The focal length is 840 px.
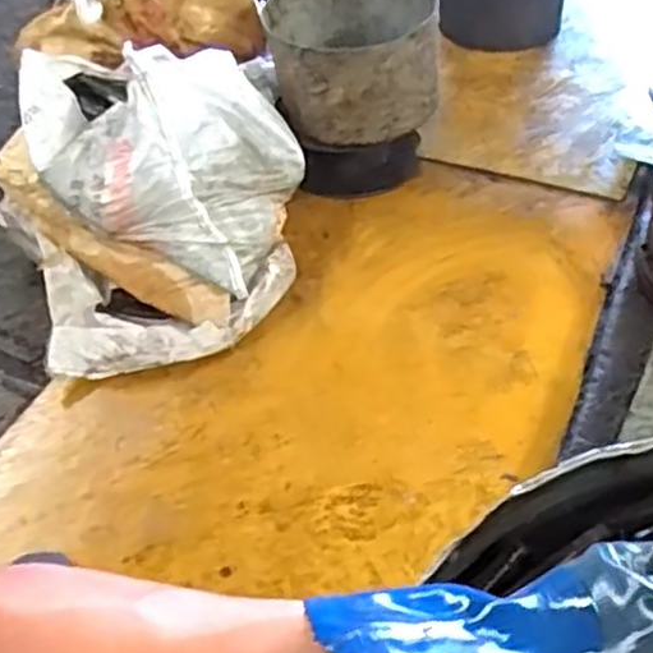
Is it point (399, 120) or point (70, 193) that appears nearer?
point (70, 193)

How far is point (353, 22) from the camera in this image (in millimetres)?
1461

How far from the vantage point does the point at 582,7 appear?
1.881 meters

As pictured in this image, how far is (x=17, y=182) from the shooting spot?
1.207m

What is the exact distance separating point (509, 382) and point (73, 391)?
597mm

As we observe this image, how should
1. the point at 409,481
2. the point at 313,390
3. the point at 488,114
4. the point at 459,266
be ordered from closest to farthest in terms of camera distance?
the point at 409,481 < the point at 313,390 < the point at 459,266 < the point at 488,114

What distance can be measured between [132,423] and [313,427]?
0.244 metres

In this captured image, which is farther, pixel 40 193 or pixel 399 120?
pixel 399 120

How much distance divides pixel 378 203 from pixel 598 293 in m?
0.407

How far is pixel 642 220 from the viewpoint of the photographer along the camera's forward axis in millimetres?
1271

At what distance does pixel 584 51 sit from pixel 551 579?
1521 millimetres

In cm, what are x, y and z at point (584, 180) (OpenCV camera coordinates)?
(44.9, -25.3, 142.1)

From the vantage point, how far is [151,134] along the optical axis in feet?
3.966

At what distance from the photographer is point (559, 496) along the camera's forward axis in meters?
0.595

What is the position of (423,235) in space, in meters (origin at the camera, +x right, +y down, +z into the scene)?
(0.158, -0.148, 1.353)

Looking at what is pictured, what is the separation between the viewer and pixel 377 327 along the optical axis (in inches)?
48.58

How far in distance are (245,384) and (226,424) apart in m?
0.069

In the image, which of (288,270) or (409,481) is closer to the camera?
(409,481)

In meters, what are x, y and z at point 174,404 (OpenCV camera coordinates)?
(-0.204, 0.104, 1.172)

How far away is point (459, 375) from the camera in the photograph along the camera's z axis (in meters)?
1.176

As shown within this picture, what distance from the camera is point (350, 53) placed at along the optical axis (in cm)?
124.6

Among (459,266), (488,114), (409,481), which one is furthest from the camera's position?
(488,114)

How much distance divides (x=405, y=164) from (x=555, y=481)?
97.4 centimetres
